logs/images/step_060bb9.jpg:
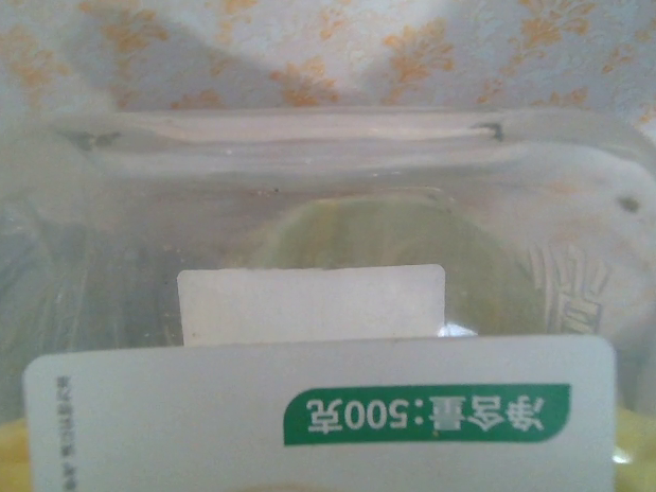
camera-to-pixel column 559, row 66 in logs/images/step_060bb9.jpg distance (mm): 329
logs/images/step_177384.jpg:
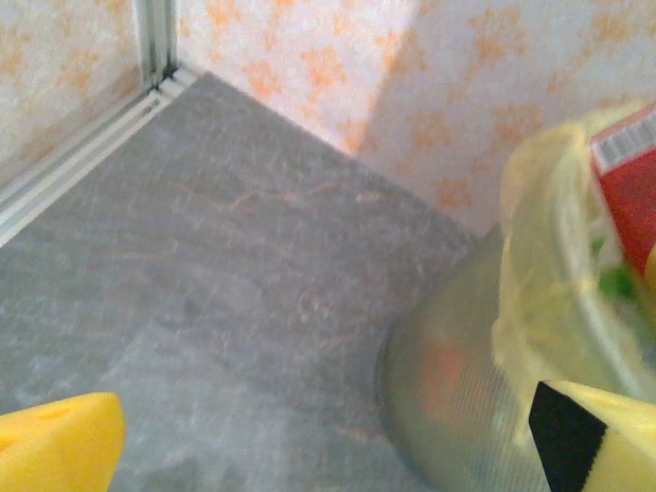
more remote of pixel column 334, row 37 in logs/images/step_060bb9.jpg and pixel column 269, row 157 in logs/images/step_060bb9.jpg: pixel column 334, row 37 in logs/images/step_060bb9.jpg
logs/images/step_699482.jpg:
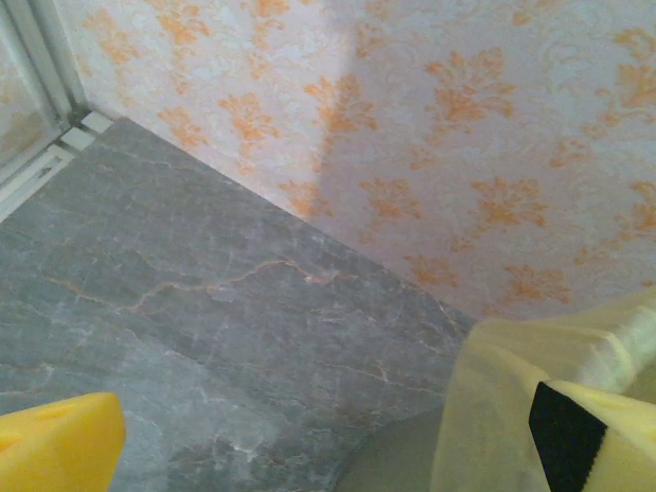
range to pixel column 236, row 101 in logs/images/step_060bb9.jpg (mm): 357
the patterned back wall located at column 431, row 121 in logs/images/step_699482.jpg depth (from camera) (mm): 281
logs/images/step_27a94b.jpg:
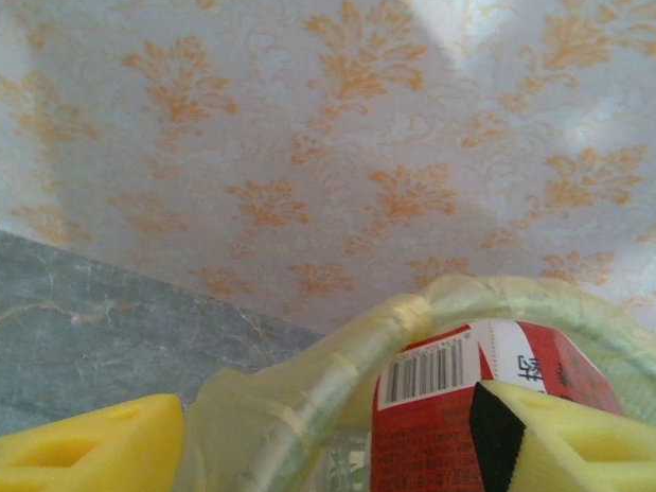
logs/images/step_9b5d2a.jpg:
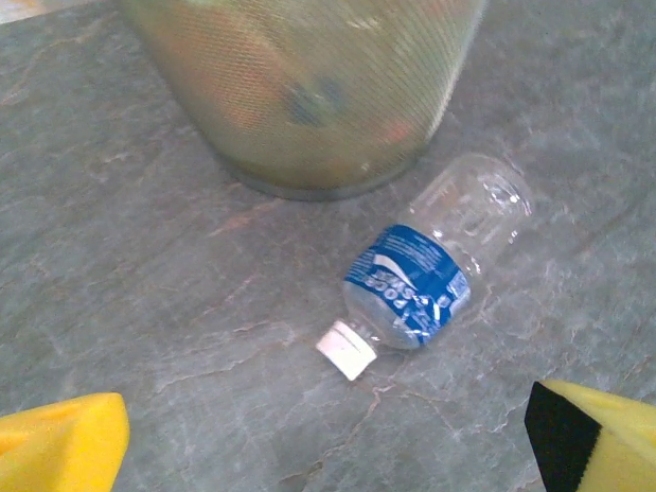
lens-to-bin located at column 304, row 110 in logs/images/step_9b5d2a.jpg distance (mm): 223
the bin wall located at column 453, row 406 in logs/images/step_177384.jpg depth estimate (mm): 290
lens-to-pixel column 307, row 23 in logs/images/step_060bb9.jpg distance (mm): 303
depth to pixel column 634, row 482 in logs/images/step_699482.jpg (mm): 63
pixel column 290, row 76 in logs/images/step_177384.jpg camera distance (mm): 512
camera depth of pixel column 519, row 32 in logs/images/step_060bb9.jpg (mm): 307
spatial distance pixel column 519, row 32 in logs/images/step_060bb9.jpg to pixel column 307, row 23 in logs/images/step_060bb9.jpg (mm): 156
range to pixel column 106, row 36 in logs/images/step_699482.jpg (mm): 363
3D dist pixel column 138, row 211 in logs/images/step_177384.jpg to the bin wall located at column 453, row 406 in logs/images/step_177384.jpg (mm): 355
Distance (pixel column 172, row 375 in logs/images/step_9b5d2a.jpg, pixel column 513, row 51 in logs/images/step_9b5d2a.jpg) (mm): 392
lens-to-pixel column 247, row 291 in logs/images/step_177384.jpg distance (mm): 431
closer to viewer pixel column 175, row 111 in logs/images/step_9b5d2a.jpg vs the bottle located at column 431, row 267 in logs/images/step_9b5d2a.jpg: bottle located at column 431, row 267 in logs/images/step_9b5d2a.jpg
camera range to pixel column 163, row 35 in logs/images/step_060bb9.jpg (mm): 310
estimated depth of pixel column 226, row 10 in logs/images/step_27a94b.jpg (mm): 177
